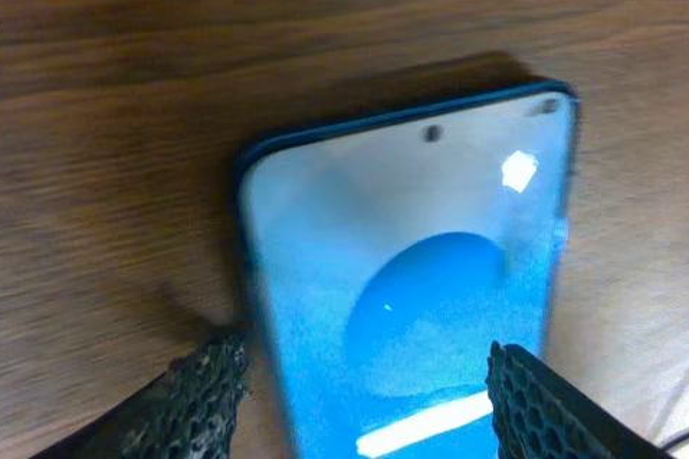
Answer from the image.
Q1. how much do we shift the wrist sideways to center the fingers on the phone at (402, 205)
Report lengths in centimeters.
A1. 0.7 cm right.

Q2. Teleop check: in the wrist view, should I jog up or down to line up with the phone, and how far, in centimeters?
A2. 2.8 cm up.

Q3. Quick check: fingertips to the phone, along the approach axis, how far, in centimeters?
A3. About 1.8 cm.

